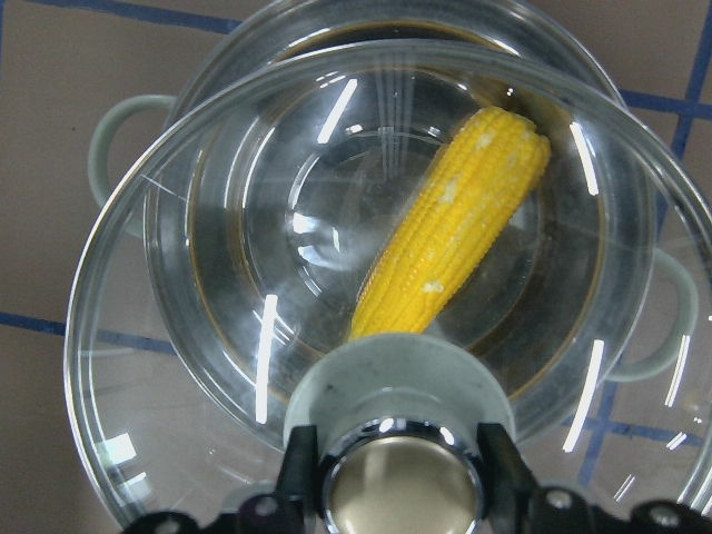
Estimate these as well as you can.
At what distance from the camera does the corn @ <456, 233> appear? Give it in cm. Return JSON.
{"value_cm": 28.1}
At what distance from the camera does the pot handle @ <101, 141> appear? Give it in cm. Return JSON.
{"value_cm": 25.9}
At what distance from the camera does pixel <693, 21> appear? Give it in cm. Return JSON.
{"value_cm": 34.7}
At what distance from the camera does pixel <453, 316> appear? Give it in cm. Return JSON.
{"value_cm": 33.7}
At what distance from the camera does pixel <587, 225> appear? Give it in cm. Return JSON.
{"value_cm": 27.0}
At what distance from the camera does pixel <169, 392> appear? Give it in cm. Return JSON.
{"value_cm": 37.5}
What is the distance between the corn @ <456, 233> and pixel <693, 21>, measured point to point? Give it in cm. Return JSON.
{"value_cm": 23.7}
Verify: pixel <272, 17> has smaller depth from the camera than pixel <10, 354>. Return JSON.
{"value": true}
